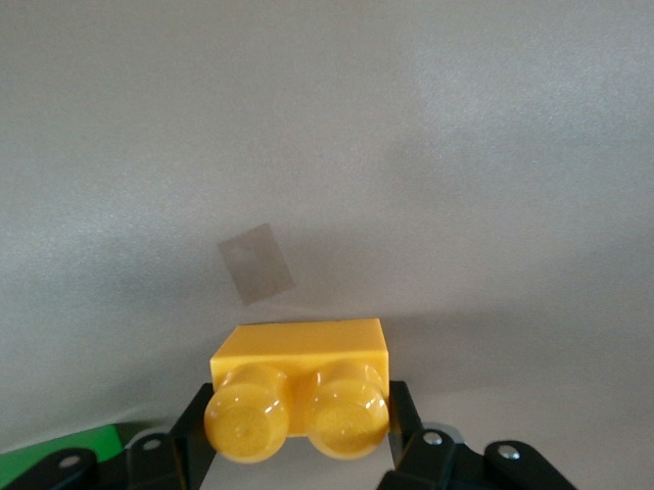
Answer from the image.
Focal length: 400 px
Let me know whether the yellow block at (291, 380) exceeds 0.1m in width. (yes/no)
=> no
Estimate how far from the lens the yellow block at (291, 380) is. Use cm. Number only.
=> 13.7
